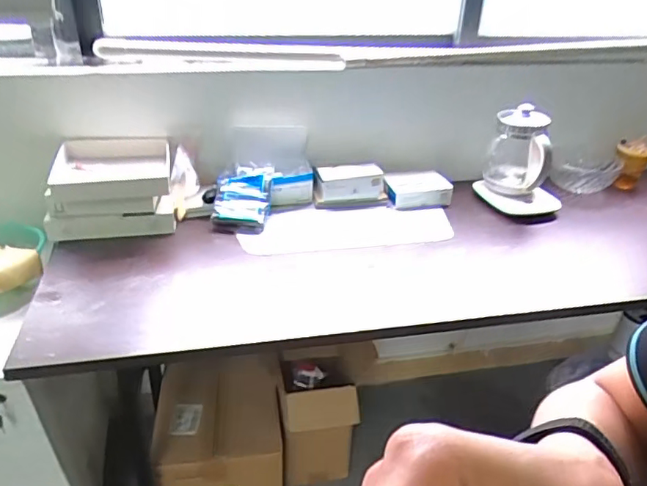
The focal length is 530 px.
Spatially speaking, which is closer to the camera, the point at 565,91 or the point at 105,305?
the point at 105,305

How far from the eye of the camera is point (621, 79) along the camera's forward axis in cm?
138.1

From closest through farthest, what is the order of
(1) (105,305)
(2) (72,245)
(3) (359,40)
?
(1) (105,305) → (2) (72,245) → (3) (359,40)

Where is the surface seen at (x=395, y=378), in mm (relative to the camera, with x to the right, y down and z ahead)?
(237, 448, 1759)

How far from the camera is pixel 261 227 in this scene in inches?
46.66

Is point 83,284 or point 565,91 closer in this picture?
point 83,284

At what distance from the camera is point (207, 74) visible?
4.027 feet

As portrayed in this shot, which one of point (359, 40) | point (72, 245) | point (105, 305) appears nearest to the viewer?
point (105, 305)

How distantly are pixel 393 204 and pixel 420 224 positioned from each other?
0.098 meters

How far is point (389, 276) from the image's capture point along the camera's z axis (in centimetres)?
115.3

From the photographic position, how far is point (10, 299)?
112.2 cm

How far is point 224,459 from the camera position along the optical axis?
125.1cm

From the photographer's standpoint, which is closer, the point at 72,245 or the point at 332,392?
the point at 72,245

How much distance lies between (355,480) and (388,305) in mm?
614

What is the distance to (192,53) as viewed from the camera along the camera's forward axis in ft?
3.836

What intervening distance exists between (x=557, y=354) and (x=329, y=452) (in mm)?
945

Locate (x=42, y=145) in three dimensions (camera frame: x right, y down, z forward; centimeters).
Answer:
(-72.5, -25.1, 137.2)

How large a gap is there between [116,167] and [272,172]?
0.367 metres

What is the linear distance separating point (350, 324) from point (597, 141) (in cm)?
82.8

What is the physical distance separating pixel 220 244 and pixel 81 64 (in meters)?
0.542

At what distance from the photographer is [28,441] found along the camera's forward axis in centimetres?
102.2

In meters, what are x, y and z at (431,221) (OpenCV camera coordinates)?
(0.254, -0.051, 1.247)

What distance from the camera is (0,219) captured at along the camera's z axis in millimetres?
1512
